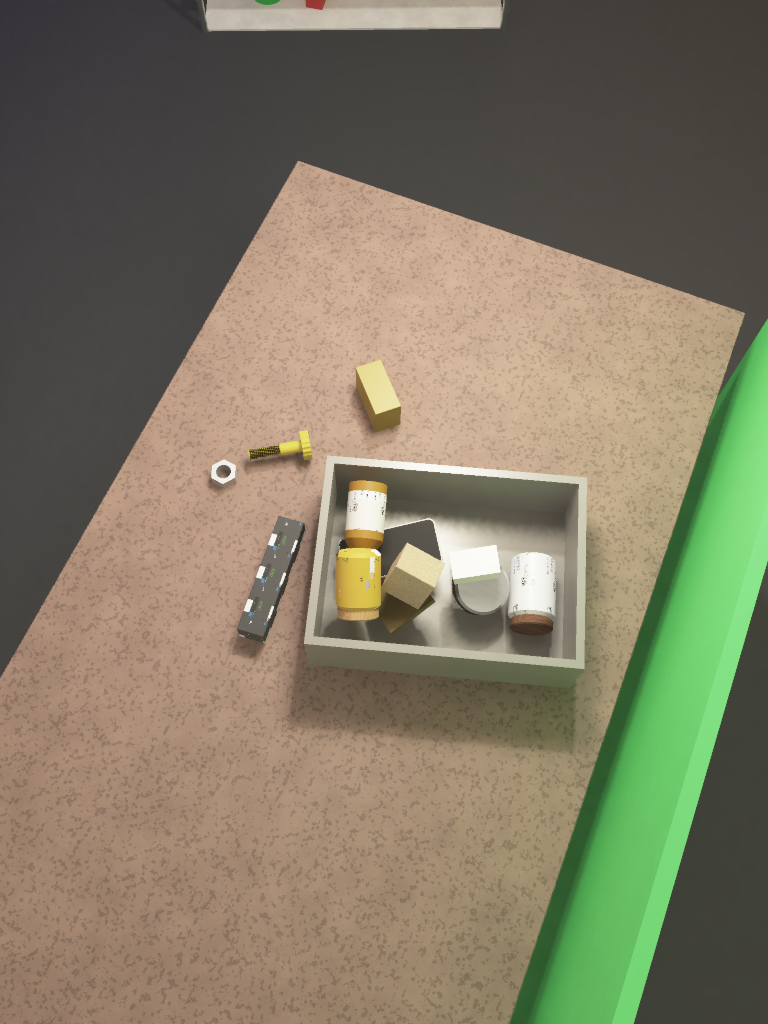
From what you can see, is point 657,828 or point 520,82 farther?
point 520,82

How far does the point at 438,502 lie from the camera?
5.442ft

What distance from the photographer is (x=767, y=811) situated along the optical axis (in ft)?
7.118

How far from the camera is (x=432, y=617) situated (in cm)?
158.4

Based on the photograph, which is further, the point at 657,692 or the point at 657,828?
the point at 657,692

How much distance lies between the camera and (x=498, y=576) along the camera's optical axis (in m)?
1.509

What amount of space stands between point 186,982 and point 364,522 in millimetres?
685

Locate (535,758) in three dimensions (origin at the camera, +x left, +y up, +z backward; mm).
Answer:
(-225, -366, -1504)

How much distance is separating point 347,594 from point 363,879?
0.404 m

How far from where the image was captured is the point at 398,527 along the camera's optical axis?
5.143ft

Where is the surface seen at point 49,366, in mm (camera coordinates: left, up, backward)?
(853, 371, -2580)

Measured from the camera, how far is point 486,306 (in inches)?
71.30

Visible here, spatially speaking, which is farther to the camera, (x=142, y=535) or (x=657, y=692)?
(x=142, y=535)

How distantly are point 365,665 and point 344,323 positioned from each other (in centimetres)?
62.7

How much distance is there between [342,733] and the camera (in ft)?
4.973

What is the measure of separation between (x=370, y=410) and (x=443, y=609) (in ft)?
1.168

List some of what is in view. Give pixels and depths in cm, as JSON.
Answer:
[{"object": "jar", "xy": [532, 593], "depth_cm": 152.5}, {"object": "block", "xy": [378, 396], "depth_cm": 166.5}]

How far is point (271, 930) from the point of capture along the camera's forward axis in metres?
1.410
